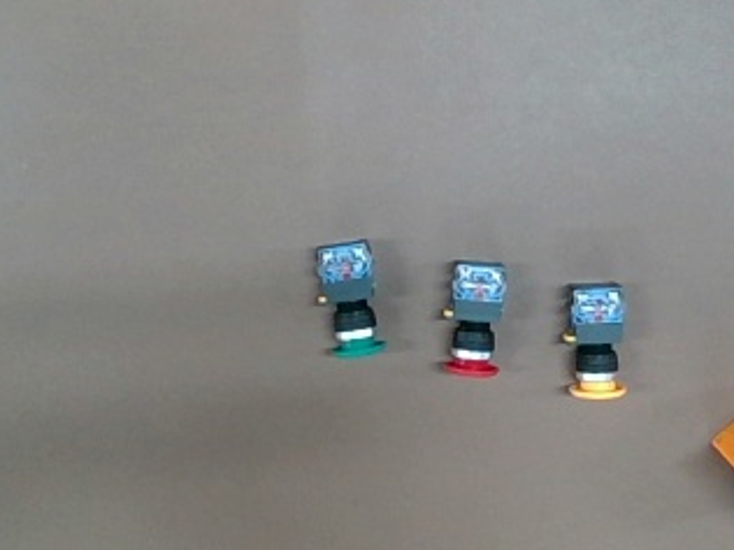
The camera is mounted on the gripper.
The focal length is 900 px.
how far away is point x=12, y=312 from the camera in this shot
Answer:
Roughly 655 millimeters.
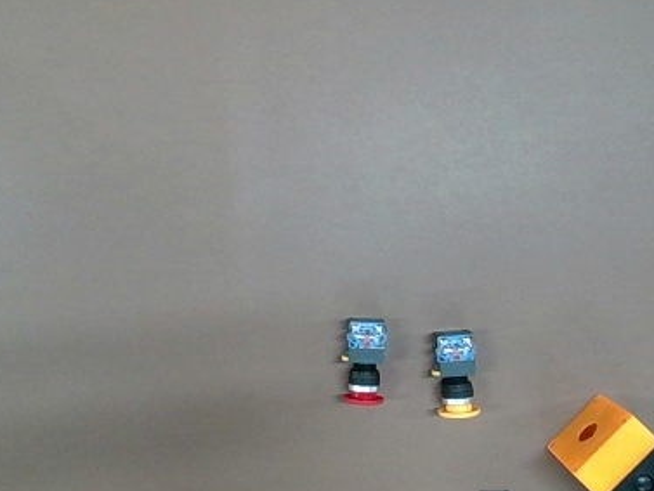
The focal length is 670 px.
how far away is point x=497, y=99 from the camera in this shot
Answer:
Roughly 621 millimeters.
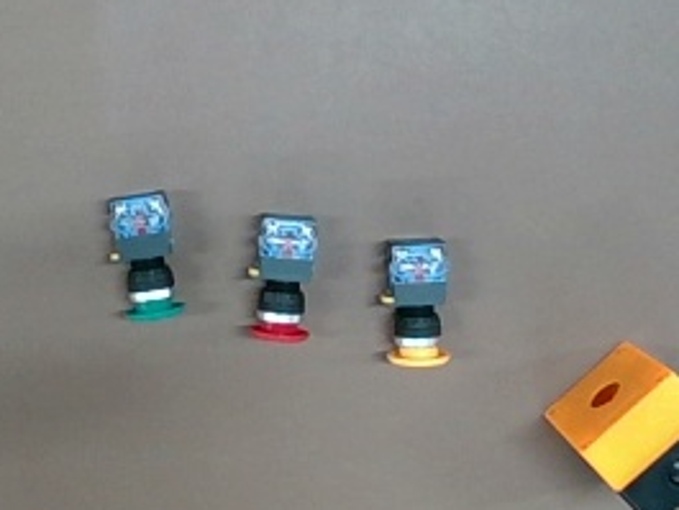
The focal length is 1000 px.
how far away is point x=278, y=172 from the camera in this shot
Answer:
Roughly 622 millimeters.
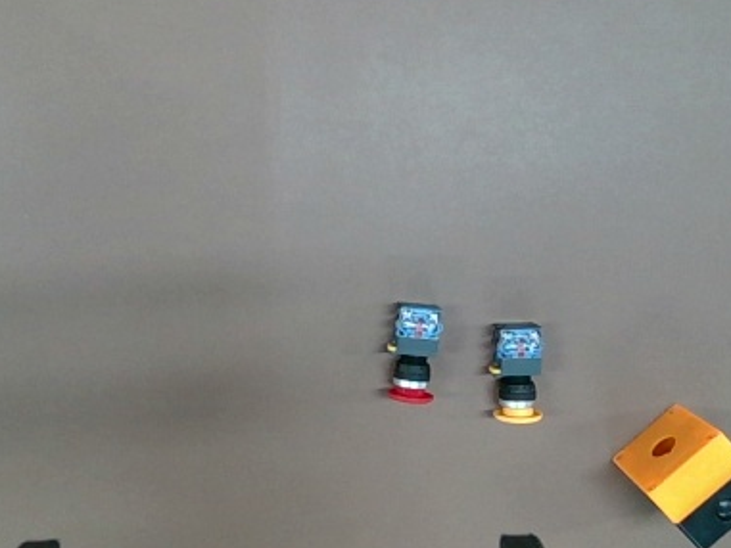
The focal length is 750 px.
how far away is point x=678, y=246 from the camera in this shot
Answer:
Roughly 609 millimeters.
